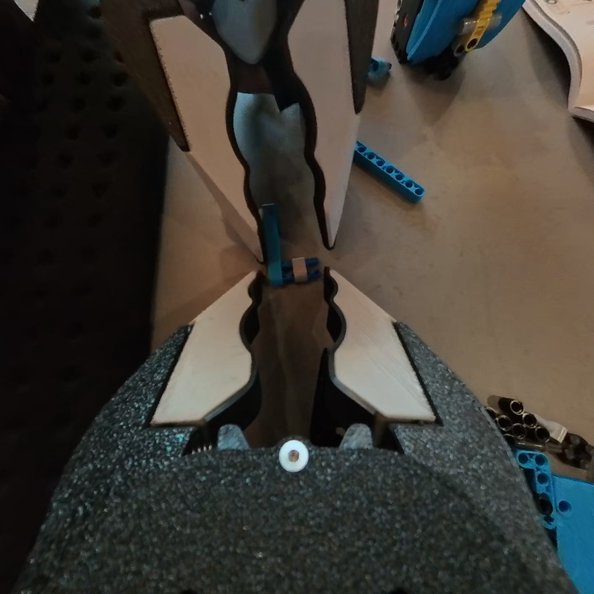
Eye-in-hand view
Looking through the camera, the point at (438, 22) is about 16 centimeters away.
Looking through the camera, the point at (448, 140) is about 18 centimeters away.
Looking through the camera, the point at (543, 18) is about 19 centimeters away.
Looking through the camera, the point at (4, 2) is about 17 centimeters away.
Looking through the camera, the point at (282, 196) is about 17 centimeters away.
